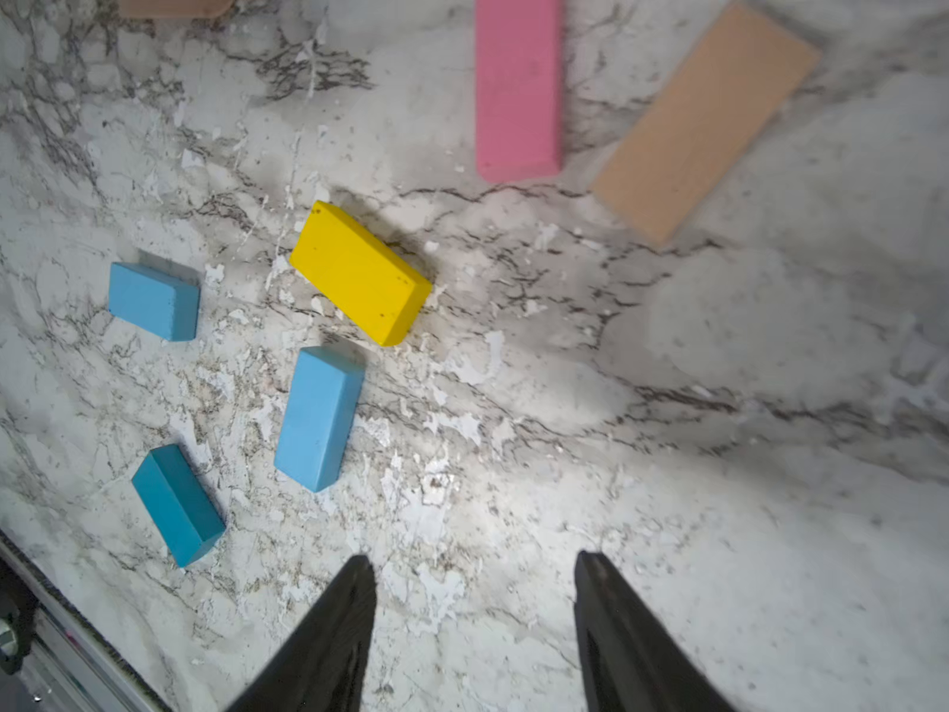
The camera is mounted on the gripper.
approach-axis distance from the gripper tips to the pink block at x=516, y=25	0.107 m
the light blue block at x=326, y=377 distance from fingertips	0.111 m
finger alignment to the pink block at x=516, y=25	right 0.016 m, then up 0.121 m
